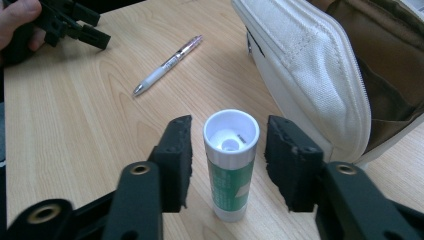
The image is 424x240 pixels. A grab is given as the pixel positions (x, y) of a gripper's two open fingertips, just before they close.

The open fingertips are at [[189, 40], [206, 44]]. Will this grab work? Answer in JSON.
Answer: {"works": false, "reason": "off_balance"}

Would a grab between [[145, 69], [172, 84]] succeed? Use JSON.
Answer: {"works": true}

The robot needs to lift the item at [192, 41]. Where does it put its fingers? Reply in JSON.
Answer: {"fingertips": [[156, 59], [188, 72]]}

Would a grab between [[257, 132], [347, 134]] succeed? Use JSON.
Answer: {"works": false, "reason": "finger_hits_object"}

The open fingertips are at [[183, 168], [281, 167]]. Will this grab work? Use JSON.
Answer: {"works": true}

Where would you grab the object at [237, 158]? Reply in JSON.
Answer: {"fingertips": [[188, 163], [275, 165]]}

